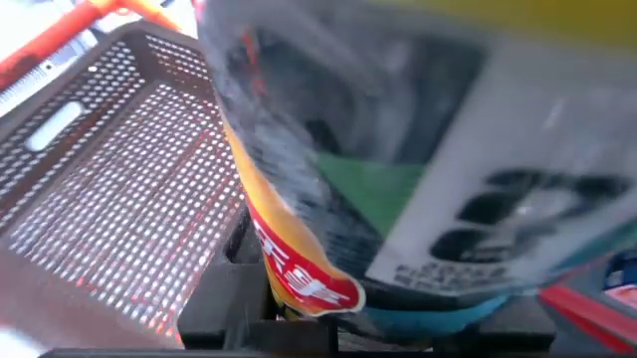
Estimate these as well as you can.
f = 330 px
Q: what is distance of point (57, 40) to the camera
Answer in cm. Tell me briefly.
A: Looks like 40.2 centimeters.
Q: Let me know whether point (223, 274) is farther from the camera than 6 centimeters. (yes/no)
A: Yes.
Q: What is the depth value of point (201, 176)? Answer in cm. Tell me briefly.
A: Maybe 42.6 centimeters.
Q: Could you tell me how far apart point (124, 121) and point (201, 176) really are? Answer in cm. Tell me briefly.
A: Around 13.8 centimeters, point to point.
